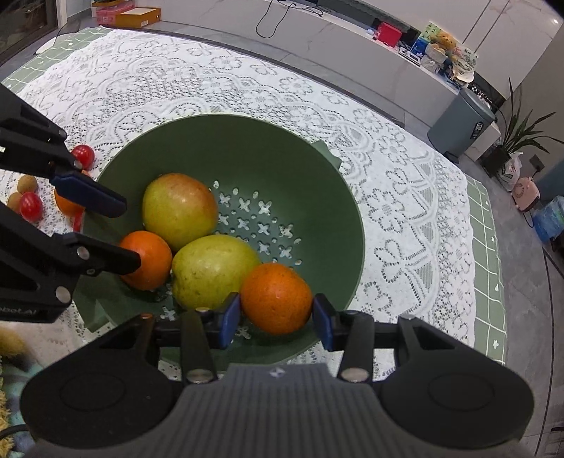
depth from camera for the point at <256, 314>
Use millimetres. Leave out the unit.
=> 138
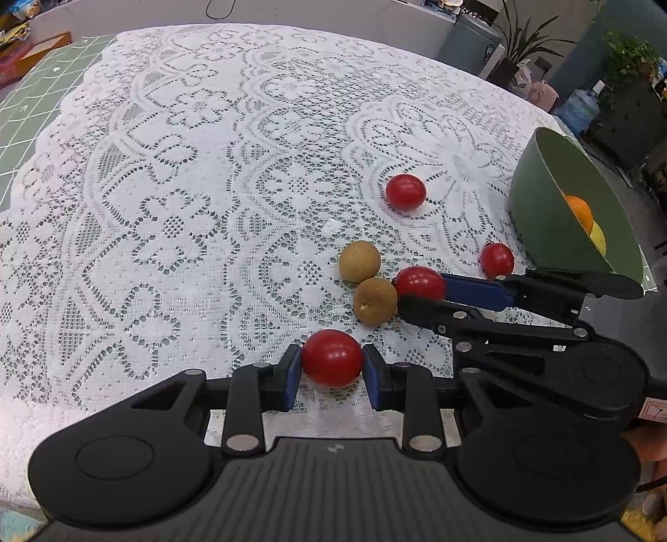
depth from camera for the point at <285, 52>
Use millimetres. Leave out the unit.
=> 327
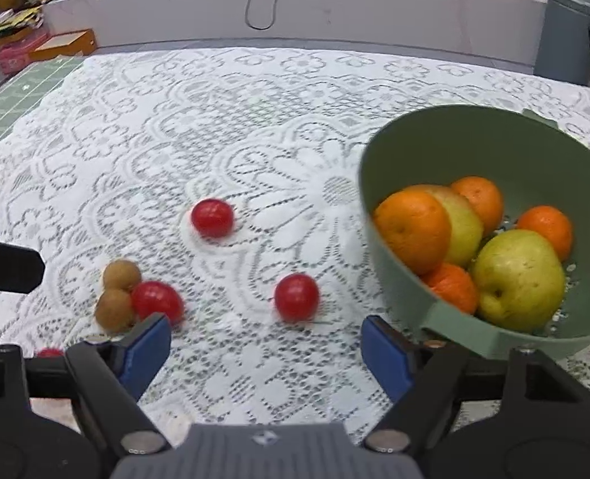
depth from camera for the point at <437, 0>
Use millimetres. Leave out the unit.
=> 1422
